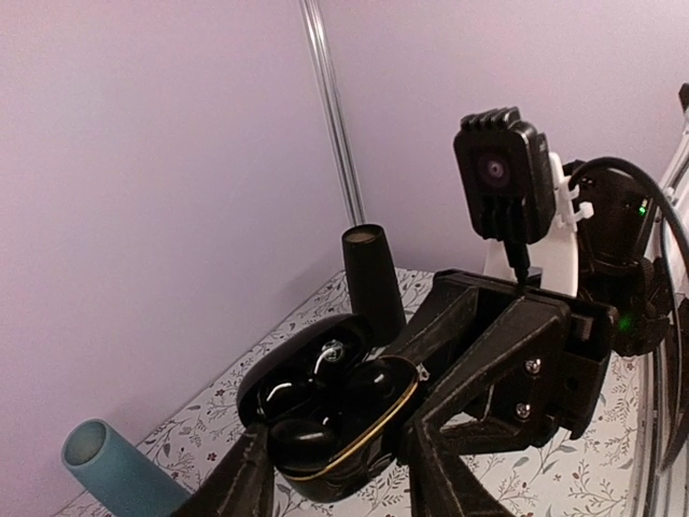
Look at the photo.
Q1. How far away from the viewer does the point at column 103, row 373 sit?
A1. 0.484 m

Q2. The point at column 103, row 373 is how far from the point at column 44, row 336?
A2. 0.118 m

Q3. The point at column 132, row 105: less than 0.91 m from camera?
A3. yes

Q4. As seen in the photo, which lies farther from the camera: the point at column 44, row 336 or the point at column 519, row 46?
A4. the point at column 519, row 46

